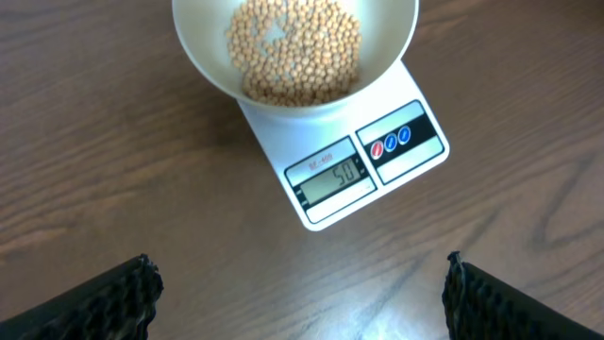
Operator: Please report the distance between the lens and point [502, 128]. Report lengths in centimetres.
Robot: Roughly 29.6 centimetres
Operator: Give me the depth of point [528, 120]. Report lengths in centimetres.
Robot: Roughly 29.7 centimetres
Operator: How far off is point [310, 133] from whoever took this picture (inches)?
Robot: Roughly 10.8 inches
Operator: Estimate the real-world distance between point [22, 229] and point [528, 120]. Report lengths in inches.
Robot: Roughly 19.4 inches
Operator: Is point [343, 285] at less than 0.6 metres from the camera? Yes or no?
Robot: Yes
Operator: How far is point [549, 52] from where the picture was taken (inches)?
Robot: Roughly 12.1 inches
